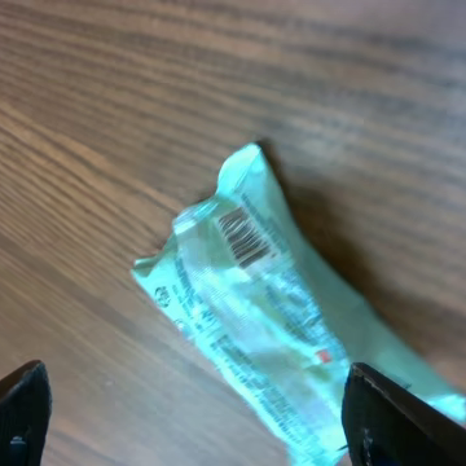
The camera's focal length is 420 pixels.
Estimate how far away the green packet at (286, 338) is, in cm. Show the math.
Actual span ≈ 6.2 cm
Edge pixels: (231, 385), (348, 287)
Apparent span = √((348 - 231)² + (385 - 287)²) = 153 px
Distance = focal length × actual span / apparent span = 420 × 6.2 / 153 = 17.0 cm
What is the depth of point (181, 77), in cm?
18.6
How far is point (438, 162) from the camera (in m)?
0.157
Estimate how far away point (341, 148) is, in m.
0.168
